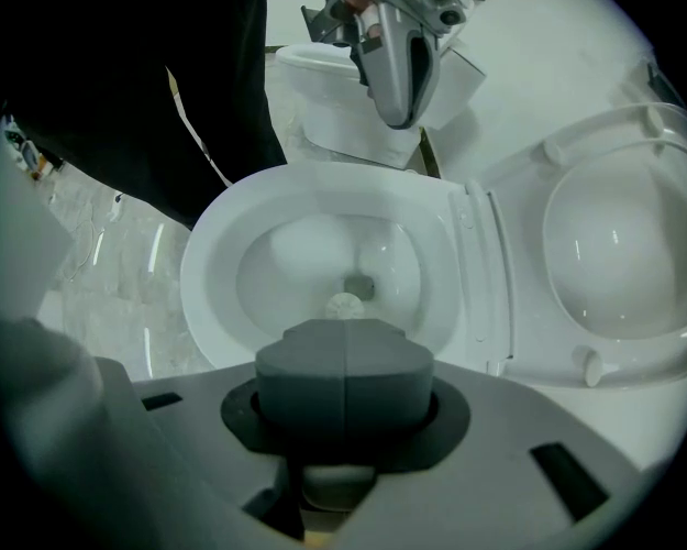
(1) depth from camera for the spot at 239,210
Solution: 18.8 centimetres
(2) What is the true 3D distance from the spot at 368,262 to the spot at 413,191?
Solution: 23.5 centimetres
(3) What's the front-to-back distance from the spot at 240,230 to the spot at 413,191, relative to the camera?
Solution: 4.9 centimetres
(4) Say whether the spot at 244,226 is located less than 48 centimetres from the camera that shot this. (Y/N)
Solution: Y
